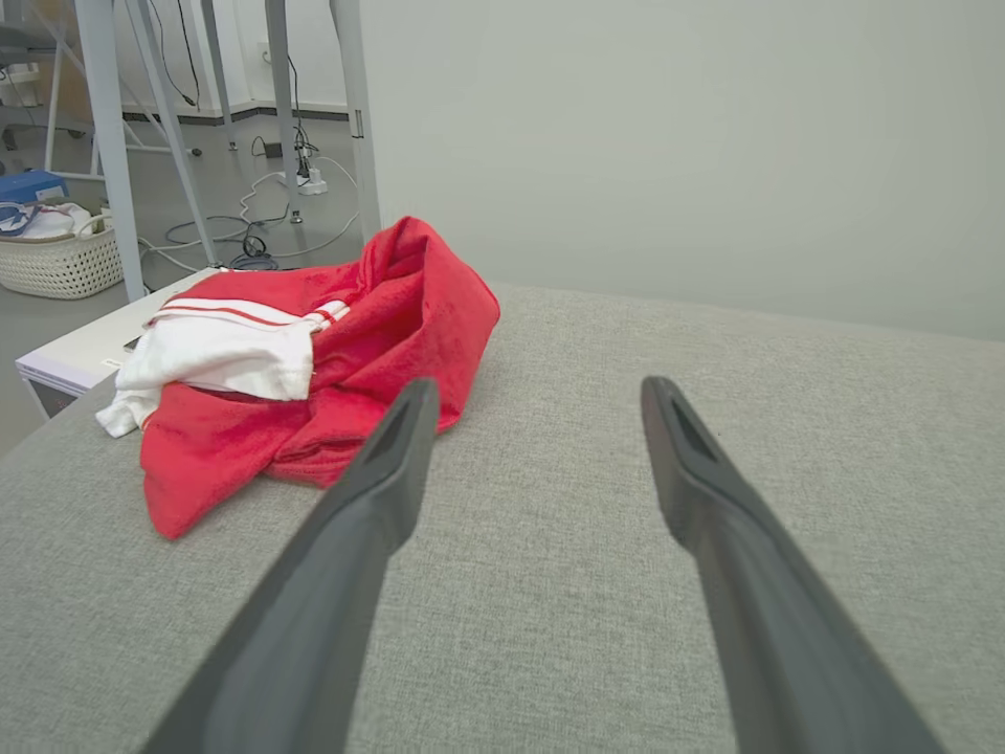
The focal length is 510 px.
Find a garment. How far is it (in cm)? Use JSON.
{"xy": [317, 366], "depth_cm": 26.4}
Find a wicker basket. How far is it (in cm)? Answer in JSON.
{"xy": [50, 256], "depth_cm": 104.8}
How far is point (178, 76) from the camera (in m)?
2.335
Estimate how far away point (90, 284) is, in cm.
110.5
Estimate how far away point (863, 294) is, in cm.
64.2
